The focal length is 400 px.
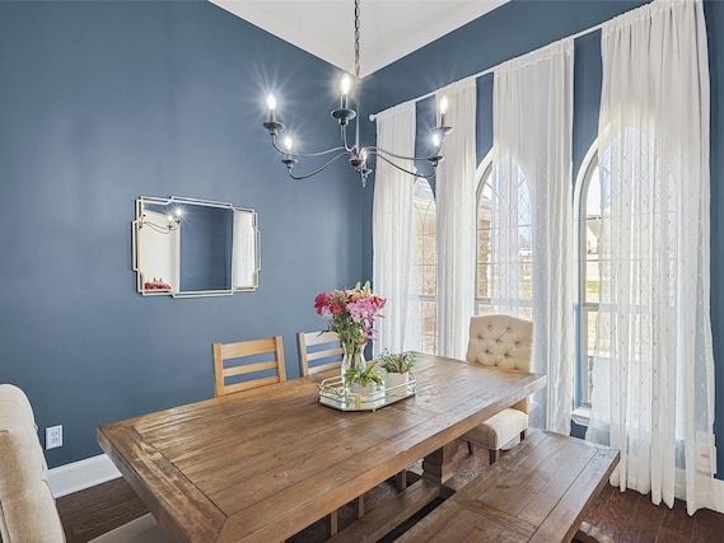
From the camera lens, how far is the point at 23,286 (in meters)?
2.27

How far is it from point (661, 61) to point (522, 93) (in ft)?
2.78

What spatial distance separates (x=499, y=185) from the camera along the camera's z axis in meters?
3.21

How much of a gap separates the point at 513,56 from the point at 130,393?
3.83 meters

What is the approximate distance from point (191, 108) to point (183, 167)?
0.47m

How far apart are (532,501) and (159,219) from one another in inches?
109

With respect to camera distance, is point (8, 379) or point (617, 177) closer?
point (8, 379)

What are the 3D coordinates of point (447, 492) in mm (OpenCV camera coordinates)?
(486, 1270, 2314)

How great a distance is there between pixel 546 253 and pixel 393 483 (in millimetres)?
1898

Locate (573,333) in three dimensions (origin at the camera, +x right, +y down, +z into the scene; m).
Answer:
(1.46, 0.43, 2.84)

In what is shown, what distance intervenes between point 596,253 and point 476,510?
212 centimetres

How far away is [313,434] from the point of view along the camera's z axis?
4.96 feet

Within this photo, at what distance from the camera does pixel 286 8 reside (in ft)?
11.0

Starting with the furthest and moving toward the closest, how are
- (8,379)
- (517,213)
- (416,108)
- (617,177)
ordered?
1. (416,108)
2. (517,213)
3. (617,177)
4. (8,379)

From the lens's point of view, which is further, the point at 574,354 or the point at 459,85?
the point at 459,85

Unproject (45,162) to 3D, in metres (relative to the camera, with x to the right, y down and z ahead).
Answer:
(-1.93, -0.67, 2.35)

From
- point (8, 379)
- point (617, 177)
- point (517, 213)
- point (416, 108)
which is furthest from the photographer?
point (416, 108)

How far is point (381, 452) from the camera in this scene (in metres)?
1.37

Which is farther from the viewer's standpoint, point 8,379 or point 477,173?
point 477,173

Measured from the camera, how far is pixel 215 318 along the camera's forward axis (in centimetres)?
316

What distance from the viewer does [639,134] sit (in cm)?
255

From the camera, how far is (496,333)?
275 cm

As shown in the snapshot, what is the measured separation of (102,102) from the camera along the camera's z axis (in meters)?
2.57
